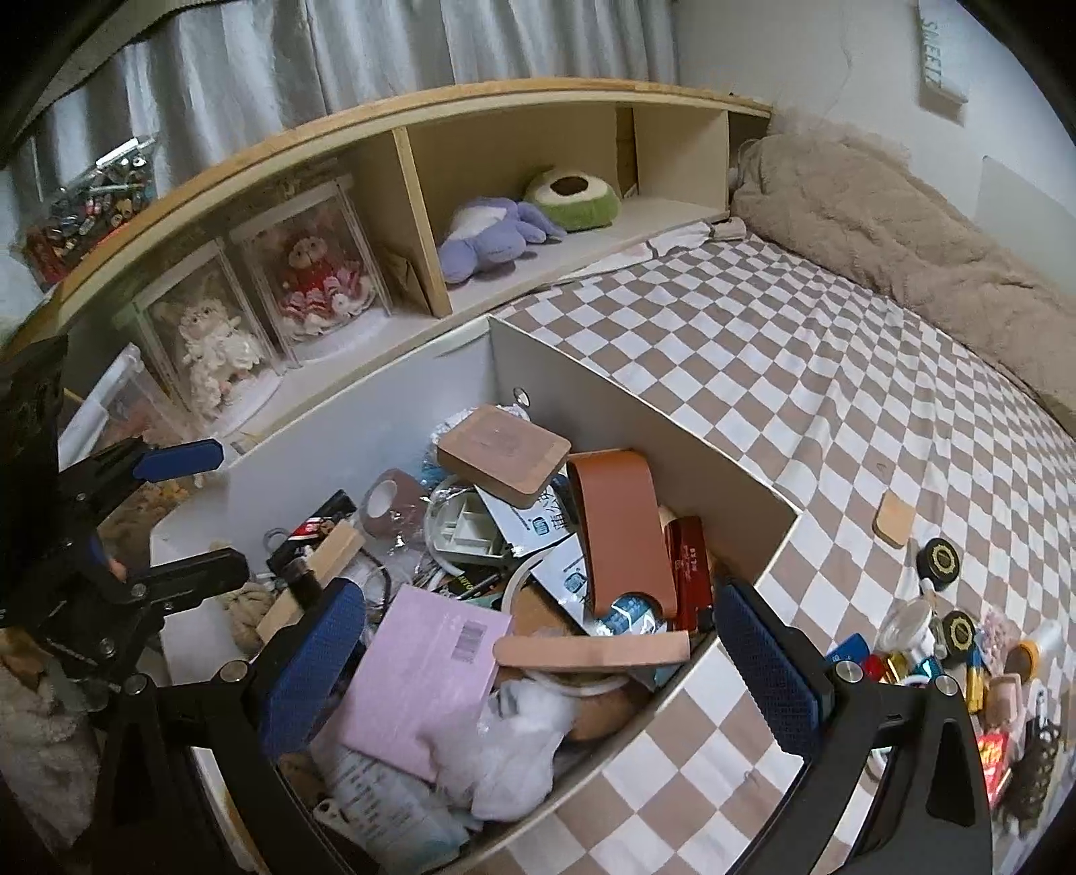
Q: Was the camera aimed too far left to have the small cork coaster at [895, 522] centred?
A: yes
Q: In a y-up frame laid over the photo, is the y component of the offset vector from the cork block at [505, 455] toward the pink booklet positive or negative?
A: negative
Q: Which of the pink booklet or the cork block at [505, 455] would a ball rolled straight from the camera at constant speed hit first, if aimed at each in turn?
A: the pink booklet
